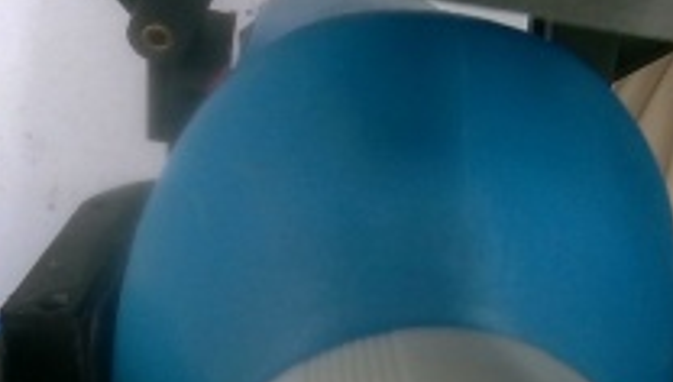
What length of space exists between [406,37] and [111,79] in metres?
0.23

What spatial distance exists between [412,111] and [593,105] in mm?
22

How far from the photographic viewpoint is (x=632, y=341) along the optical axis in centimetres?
7.4

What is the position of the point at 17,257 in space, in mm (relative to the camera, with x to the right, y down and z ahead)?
(-139, 29, 294)

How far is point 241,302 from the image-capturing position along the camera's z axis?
0.07 meters

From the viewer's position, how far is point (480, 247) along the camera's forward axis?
0.07m

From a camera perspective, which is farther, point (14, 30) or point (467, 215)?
point (14, 30)

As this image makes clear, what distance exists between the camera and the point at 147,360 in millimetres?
73

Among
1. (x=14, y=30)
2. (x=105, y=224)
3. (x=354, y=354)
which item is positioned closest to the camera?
(x=354, y=354)

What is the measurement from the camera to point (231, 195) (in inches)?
2.79

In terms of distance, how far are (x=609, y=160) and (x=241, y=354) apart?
44 millimetres

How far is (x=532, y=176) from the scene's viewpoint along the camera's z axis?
0.233 feet

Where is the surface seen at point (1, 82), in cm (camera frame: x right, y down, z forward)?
(-13.7, -4.4, 27.5)

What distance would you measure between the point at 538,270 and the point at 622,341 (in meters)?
0.01

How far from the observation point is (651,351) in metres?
0.07

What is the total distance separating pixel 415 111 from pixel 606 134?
0.073 ft

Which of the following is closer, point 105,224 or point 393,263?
point 393,263

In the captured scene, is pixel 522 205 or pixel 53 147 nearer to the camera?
pixel 522 205

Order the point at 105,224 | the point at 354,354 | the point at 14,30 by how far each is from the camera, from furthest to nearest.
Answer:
the point at 14,30 > the point at 105,224 > the point at 354,354

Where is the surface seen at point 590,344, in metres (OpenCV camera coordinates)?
(0.024, 0.015, 0.070)

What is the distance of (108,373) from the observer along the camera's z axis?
0.08 m

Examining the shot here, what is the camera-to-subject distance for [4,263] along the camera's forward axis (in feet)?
0.96
